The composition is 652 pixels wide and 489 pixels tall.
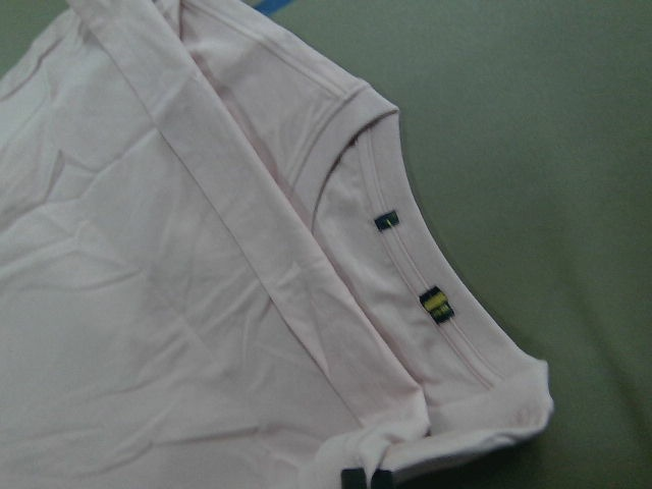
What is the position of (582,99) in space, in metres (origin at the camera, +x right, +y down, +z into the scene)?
(0.125, -0.071, 0.231)

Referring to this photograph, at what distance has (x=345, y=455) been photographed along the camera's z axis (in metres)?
0.187

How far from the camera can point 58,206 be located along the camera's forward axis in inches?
11.89

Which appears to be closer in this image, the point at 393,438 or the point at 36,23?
the point at 393,438

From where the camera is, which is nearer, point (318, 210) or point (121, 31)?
point (318, 210)

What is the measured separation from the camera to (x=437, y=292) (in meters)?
0.241

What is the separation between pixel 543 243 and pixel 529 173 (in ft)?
0.118

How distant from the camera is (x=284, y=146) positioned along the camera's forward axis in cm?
26.5

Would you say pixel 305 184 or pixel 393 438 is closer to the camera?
pixel 393 438

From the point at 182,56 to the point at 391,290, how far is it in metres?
0.188

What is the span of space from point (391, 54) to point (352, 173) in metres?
0.068

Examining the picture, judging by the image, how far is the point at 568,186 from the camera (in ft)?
0.759

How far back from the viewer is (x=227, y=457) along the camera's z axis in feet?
0.883

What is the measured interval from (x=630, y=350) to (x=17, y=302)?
0.359 metres

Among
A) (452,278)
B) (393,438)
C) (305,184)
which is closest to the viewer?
(393,438)

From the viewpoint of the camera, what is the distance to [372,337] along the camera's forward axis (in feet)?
0.801

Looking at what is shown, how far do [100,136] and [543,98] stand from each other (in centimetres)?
25.9

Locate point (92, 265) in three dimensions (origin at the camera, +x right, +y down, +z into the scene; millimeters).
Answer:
(-147, 14, 295)

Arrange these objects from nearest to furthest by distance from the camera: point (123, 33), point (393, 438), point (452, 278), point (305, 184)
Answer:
point (393, 438) < point (452, 278) < point (305, 184) < point (123, 33)

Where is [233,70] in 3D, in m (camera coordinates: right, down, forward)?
(-0.055, -0.101, 0.276)

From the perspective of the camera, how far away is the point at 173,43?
28.8cm

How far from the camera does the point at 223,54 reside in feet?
0.913

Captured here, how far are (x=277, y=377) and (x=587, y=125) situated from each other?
0.206m
